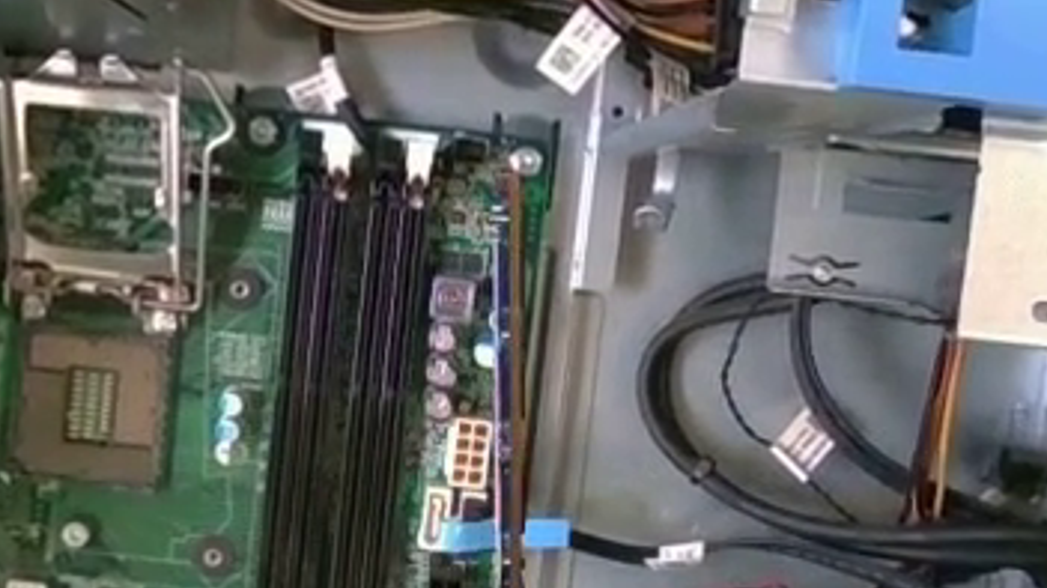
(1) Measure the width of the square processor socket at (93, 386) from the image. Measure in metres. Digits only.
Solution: 0.040
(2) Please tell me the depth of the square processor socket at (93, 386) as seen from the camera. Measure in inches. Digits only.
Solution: 12.8
